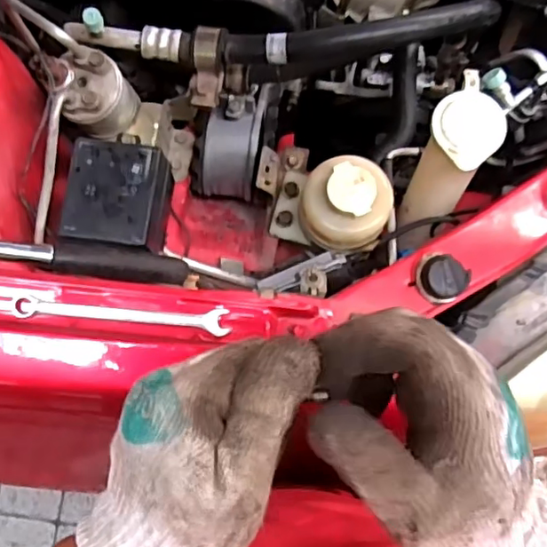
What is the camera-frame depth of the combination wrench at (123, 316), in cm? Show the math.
Edges: (14, 310), (221, 323)
Physical size across the line of sight ≈ 14.9 cm
Size in pixels = √((221 − 14)² + (323 − 310)²) = 207 px
Focal length ≈ 570 px
Depth = focal length × physical size ÷ size in pixels = 570 × 14.9 ÷ 207 = 41.0 cm
